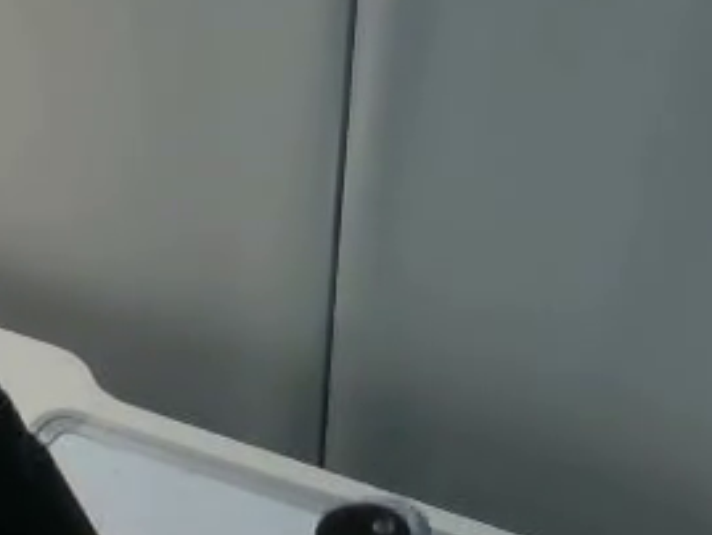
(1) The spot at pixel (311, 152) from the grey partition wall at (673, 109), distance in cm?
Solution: 19.8 centimeters
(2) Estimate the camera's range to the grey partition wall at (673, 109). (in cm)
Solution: Roughly 75.3 centimeters.
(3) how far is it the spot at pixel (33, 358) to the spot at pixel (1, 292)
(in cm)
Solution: About 9.5 centimeters apart.
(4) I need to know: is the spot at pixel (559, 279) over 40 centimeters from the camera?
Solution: Yes.
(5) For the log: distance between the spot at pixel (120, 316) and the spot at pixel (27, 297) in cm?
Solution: I get 6.9 centimeters.
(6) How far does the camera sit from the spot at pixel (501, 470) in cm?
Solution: The depth is 90.1 centimeters.
